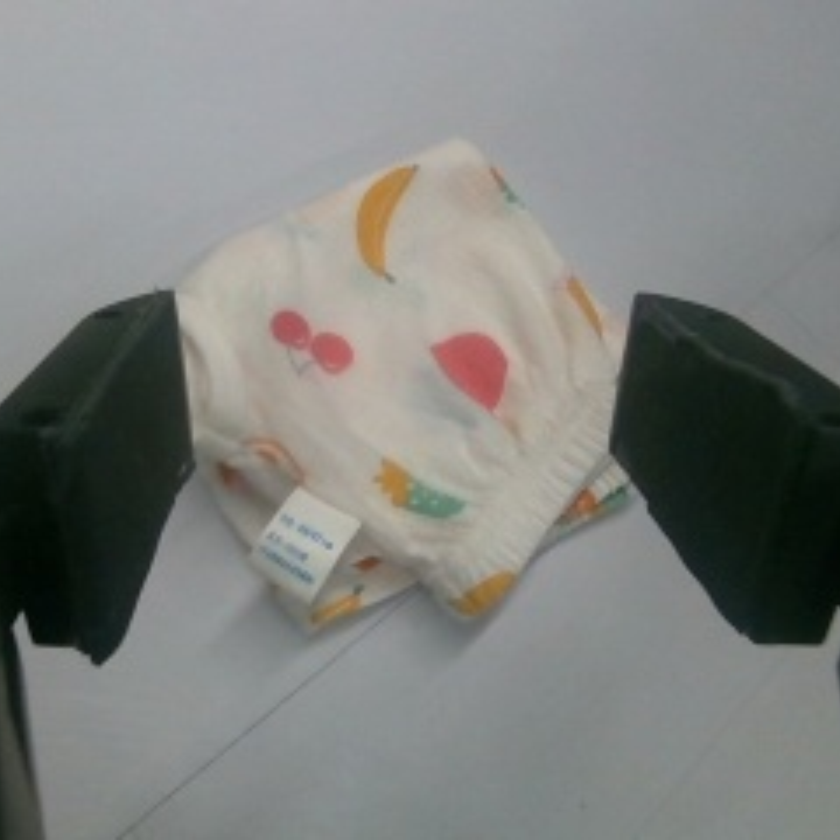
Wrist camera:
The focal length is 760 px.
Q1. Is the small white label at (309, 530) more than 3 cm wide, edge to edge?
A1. Nope

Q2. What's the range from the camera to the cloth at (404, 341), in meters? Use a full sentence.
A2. Seen from the camera, the cloth at (404, 341) lies at a depth of 0.262 m.

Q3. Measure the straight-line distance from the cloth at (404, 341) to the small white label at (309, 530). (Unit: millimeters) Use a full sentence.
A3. The straight-line distance between the cloth at (404, 341) and the small white label at (309, 530) is 88 mm.

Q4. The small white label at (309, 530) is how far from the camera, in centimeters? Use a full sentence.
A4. The distance between the lens and the small white label at (309, 530) is 20.1 cm.

